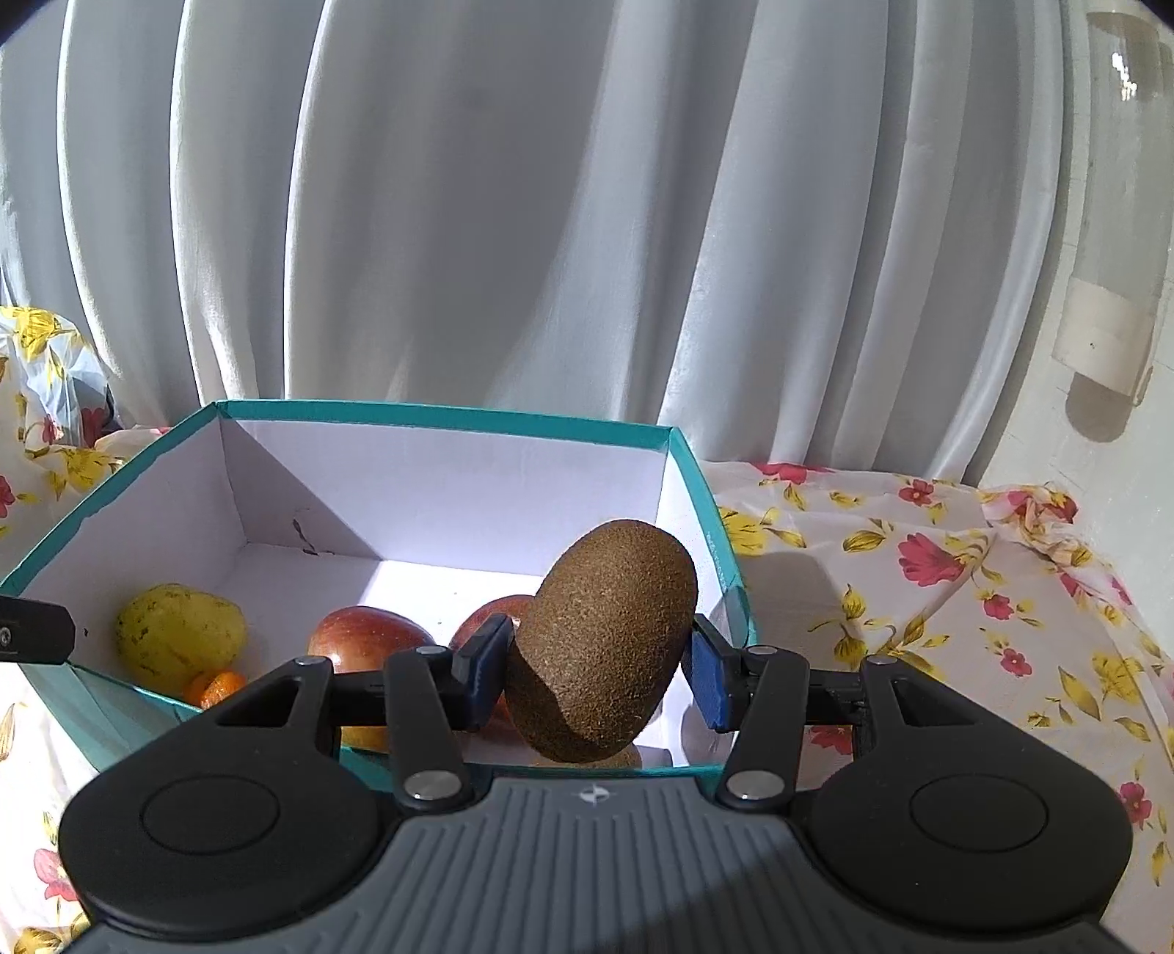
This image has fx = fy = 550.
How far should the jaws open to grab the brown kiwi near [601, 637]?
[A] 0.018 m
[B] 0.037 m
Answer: [B]
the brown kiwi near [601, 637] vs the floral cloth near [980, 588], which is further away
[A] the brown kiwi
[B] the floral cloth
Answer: [B]
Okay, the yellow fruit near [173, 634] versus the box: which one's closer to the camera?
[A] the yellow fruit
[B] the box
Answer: [A]
